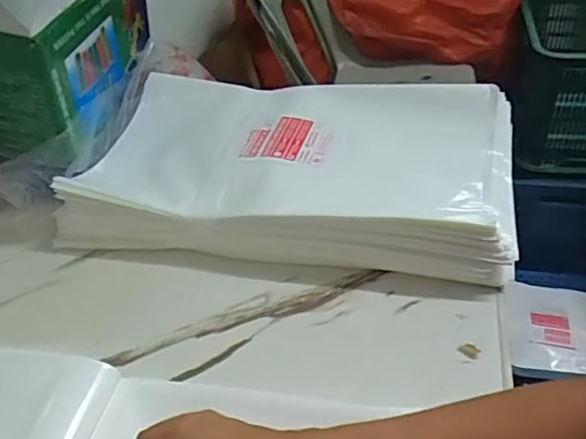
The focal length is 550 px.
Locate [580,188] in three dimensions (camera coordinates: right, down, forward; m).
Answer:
(0.648, -0.070, 1.204)

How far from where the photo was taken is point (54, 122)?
2.021ft

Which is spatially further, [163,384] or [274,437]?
[163,384]

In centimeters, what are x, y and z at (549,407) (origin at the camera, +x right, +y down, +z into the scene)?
(15.5, 11.4, 32.5)

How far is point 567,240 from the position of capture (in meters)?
1.336

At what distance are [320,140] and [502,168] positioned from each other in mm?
203

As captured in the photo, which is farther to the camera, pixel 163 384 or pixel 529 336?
pixel 529 336

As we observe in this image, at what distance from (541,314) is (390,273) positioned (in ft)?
2.778

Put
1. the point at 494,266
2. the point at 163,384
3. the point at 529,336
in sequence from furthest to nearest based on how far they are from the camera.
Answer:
1. the point at 529,336
2. the point at 494,266
3. the point at 163,384

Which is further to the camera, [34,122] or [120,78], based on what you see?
[120,78]

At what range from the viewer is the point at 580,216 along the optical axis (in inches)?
50.65

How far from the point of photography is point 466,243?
1.625ft

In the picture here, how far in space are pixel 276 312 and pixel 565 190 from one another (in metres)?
0.930

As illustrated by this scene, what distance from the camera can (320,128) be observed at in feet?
2.087

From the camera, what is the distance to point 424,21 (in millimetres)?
1277

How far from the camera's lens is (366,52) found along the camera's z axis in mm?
1364

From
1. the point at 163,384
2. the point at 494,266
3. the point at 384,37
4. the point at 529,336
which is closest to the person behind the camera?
the point at 163,384

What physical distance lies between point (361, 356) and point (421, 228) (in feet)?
0.425

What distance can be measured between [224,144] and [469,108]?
0.954ft

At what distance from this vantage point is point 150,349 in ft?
1.724

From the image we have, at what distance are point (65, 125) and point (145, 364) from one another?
0.290 meters

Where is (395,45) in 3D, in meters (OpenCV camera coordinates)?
(0.254, -0.429, 1.335)

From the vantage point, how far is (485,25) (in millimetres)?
1261
